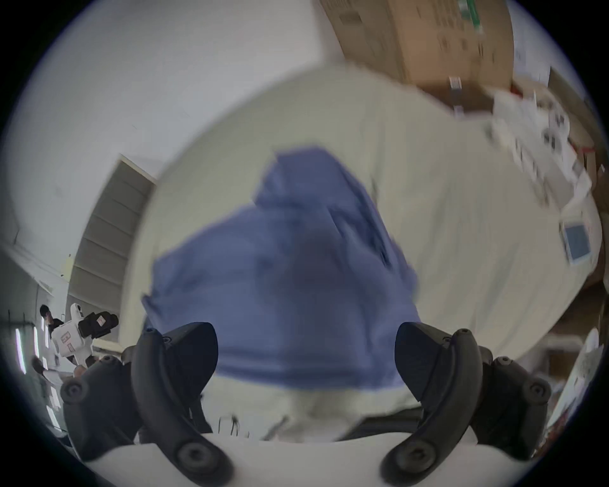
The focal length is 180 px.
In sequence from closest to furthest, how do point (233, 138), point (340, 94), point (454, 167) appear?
1. point (454, 167)
2. point (340, 94)
3. point (233, 138)

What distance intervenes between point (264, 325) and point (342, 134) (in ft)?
1.263

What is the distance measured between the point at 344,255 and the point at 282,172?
213mm

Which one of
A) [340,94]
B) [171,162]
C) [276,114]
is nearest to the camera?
[340,94]

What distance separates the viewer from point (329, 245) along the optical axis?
0.251 metres

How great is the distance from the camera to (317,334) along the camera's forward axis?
214mm

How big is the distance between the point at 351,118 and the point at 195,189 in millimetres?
536

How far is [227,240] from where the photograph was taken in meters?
0.352

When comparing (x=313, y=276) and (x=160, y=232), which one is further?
(x=160, y=232)

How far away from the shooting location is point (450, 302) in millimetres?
161

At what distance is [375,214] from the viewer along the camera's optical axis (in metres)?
0.234

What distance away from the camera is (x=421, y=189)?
224mm

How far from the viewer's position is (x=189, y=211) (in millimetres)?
494

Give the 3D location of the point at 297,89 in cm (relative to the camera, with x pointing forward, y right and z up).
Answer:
(53.8, -2.8, 60.4)

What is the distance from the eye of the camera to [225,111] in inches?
30.80

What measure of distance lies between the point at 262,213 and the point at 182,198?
0.469 meters

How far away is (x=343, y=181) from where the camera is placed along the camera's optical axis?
0.915 ft

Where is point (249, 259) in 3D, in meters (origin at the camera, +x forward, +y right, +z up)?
(0.308, -0.098, -0.027)

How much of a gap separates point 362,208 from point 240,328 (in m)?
0.267

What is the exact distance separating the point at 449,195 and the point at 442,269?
0.113m

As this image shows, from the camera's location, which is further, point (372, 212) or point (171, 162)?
point (171, 162)

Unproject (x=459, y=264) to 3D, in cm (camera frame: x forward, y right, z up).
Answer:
(17.0, 19.4, -2.6)

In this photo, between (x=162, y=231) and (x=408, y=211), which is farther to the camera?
(x=162, y=231)
